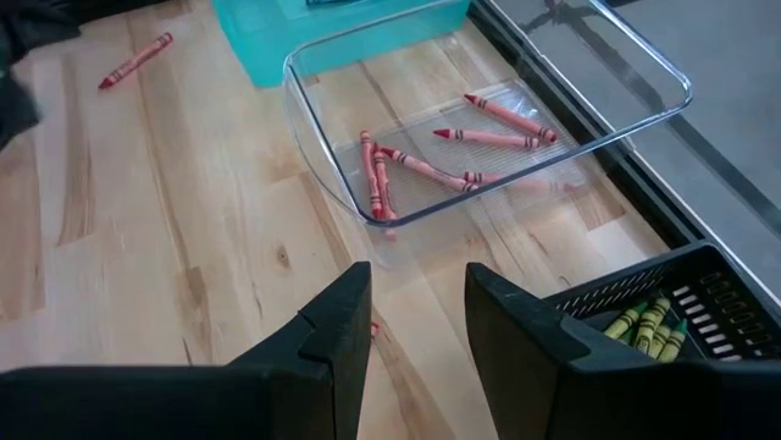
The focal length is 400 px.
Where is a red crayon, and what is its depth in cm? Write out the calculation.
Location: (150, 50)
Endpoints: (99, 88), (171, 35)
Size in pixels = sqrt((171 - 99)**2 + (88 - 35)**2) = 89 px
Physical size ~ 9.3 cm
Distance from the camera = focal length * physical size / size in pixels = 400 * 9.3 / 89 = 41.8 cm
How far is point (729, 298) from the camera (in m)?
0.247
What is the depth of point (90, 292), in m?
0.293
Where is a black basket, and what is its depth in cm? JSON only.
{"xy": [730, 312], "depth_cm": 24.8}
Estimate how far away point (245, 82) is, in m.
0.396
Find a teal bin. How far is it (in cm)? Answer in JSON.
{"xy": [283, 26], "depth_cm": 35.0}
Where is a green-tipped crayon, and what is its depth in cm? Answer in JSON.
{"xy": [625, 322], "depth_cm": 27.0}
